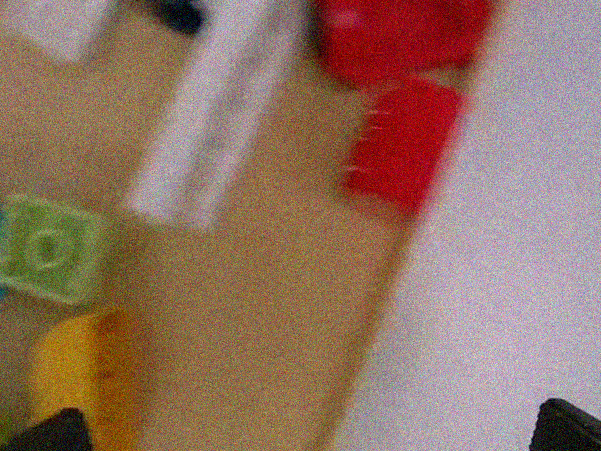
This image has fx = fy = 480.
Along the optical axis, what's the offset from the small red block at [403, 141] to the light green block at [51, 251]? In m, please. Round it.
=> about 0.05 meters
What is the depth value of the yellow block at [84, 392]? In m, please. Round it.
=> about 0.16 meters
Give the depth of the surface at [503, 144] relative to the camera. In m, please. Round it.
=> about 0.18 meters
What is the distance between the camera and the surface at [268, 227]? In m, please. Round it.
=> about 0.19 meters
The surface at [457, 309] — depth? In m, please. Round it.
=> about 0.18 meters
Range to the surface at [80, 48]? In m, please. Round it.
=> about 0.18 meters
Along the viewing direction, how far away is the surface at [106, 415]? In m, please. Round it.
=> about 0.17 meters
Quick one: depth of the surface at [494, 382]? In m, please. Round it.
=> about 0.18 meters
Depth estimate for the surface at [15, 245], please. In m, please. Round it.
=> about 0.17 meters
